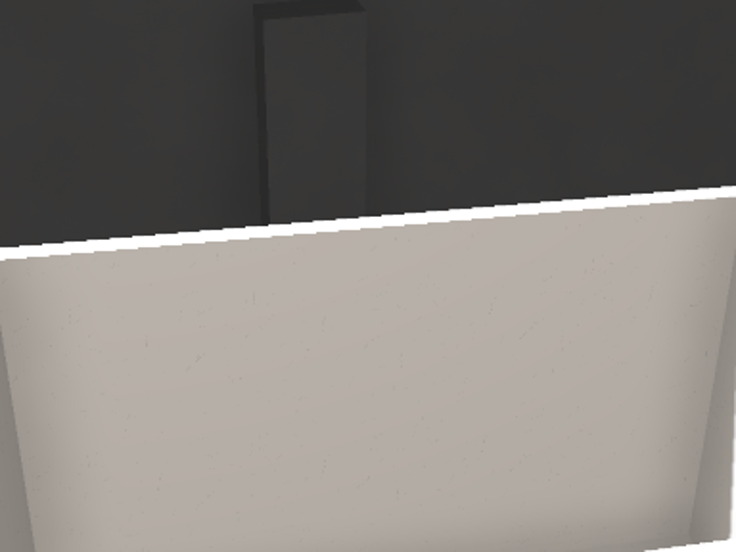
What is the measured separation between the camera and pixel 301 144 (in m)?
0.756

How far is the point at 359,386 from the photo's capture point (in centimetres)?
69.3

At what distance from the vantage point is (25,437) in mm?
669

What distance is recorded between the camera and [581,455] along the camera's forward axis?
74.4 centimetres

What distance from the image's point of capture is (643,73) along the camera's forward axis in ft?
2.707

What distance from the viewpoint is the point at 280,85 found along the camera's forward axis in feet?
2.415

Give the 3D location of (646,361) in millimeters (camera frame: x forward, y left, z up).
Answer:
(721, -146, -44)

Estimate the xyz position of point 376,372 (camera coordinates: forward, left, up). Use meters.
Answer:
(0.691, -0.004, -0.048)

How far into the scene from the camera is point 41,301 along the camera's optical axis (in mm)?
635

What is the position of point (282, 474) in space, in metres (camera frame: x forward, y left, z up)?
(0.710, 0.044, -0.101)

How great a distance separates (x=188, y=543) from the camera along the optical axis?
2.364ft

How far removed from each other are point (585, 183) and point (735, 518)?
0.761 feet

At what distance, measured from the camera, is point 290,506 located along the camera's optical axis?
2.369ft
